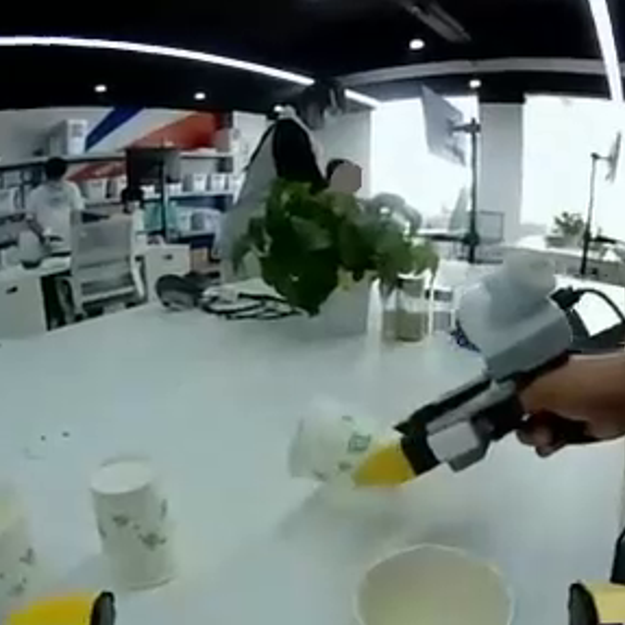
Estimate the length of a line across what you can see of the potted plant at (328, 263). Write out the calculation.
Actual size: about 23.3 cm
Opposite edges: (298, 309), (366, 207)
Size in the image = sqrt((366 - 298)^2 + (309 - 207)^2) = 123 px
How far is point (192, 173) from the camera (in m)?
5.54
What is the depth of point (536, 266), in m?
0.27
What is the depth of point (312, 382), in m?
0.69
